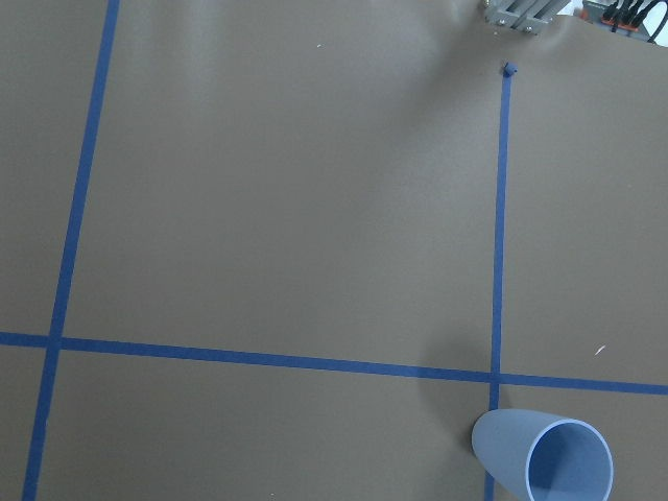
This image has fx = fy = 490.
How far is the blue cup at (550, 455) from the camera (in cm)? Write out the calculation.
True span: about 10.8 cm
Edges: (476, 455), (611, 455)
Span in pixels = 611 - 476 = 135 px
Depth = focal length * true span / span in pixels = 490 * 10.8 / 135 = 39.2 cm
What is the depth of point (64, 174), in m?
0.413
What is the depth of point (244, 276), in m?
0.436
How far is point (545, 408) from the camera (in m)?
0.485
